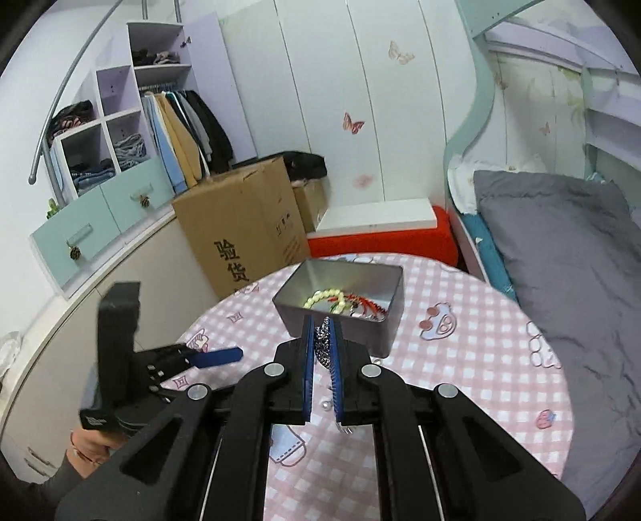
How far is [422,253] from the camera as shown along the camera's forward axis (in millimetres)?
1172

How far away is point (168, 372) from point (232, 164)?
4.778 ft

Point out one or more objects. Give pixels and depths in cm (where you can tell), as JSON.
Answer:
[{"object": "cardboard box", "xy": [240, 224], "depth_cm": 89.5}, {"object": "cream bead bracelet", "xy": [325, 299]}, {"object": "grey-covered bed", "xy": [561, 256]}]

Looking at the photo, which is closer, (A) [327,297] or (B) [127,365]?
(B) [127,365]

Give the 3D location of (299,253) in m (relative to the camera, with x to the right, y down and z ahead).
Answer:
(-0.095, -0.036, 1.145)

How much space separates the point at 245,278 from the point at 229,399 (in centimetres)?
104.6

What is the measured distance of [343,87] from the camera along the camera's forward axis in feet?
3.61

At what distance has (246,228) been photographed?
898 mm

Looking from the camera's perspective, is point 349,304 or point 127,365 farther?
point 349,304

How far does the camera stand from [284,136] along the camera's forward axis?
4.381 ft

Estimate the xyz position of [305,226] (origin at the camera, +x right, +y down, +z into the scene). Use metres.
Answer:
(-0.074, -0.181, 1.285)

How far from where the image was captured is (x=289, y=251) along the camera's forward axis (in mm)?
1054

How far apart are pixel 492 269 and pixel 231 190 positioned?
37.43 inches

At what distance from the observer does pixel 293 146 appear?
4.479ft

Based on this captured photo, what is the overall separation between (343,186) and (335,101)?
0.52 m

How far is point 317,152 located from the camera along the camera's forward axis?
136.1 cm

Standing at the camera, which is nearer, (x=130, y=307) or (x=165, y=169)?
(x=130, y=307)

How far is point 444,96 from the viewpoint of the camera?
0.98 metres
